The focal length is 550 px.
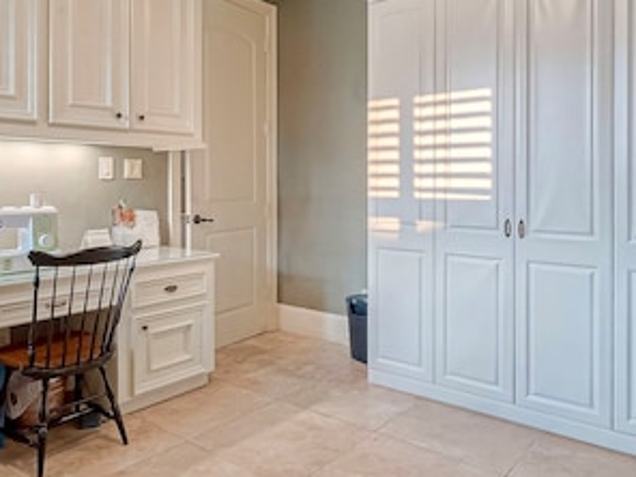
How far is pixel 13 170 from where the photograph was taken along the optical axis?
2.76 meters

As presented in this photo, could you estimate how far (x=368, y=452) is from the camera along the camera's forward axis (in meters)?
2.52

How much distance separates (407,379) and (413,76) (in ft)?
5.60

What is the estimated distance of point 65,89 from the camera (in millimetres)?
2589

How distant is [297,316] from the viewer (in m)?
4.31

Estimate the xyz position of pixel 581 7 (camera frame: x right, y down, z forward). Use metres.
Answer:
(1.20, -1.06, 2.46)

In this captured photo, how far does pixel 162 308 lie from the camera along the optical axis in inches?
115

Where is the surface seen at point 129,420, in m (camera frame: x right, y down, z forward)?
(-0.95, 0.90, 2.81)

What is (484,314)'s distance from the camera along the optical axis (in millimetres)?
2879

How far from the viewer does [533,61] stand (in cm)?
260

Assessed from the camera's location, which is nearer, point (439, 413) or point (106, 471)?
point (106, 471)

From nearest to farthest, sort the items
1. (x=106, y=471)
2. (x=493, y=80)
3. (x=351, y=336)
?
(x=106, y=471), (x=493, y=80), (x=351, y=336)

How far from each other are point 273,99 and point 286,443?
104 inches

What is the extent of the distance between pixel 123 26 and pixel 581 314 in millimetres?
2670

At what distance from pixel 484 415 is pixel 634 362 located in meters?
0.78

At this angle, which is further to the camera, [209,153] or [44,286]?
[209,153]

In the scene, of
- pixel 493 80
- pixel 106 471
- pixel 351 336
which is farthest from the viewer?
pixel 351 336

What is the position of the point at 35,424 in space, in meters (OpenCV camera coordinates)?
(-1.28, 0.83, 2.52)

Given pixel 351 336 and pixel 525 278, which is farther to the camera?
pixel 351 336

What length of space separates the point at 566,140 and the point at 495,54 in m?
0.56

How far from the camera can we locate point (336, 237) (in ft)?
13.2

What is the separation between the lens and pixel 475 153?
2822 mm

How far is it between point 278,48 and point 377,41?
1.34m
